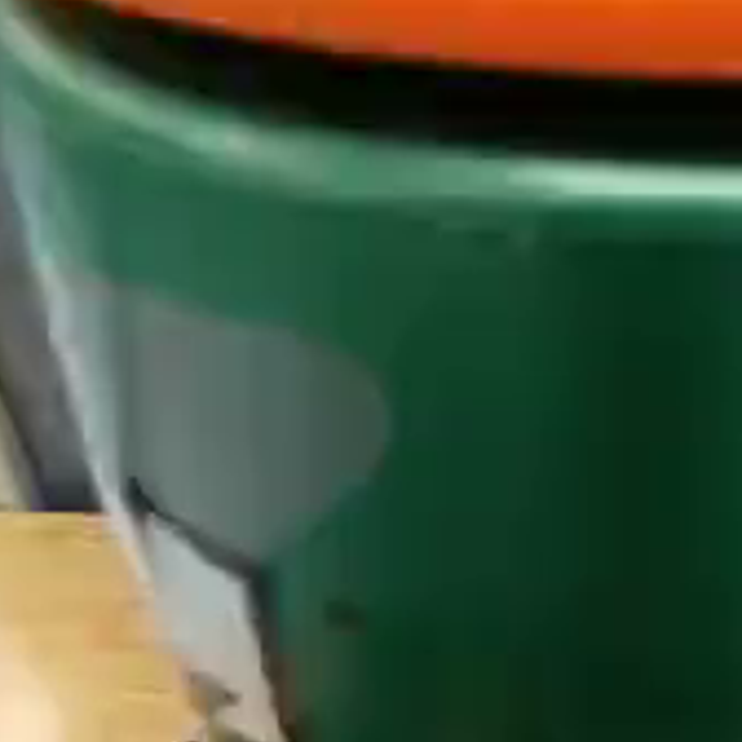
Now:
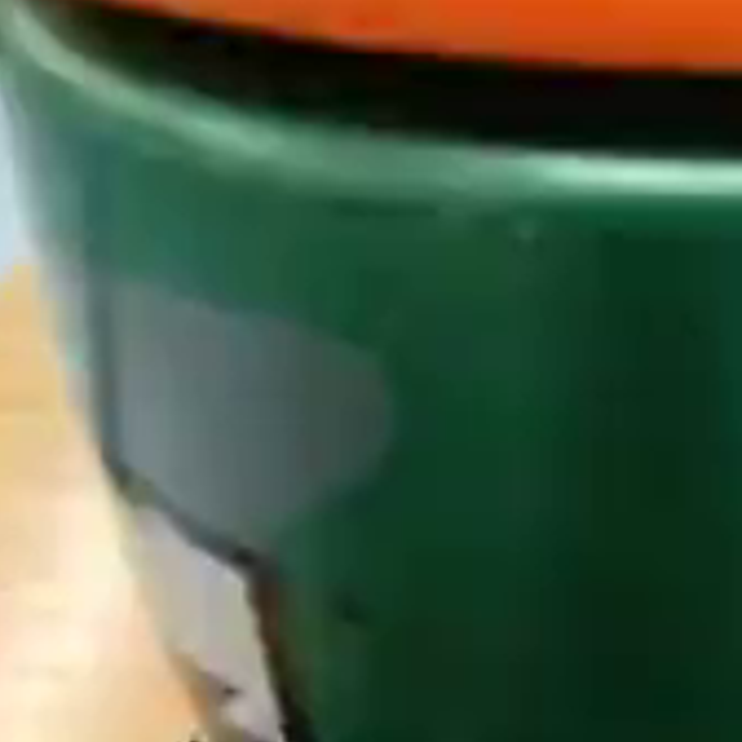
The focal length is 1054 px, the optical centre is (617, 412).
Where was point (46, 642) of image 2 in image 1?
out of view
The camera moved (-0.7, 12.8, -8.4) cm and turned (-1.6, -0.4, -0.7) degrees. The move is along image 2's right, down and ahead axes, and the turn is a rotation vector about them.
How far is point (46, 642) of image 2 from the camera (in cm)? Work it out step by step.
Match in image 1: out of view, so can't triangulate
Depth by eye ≈ 36.9 cm
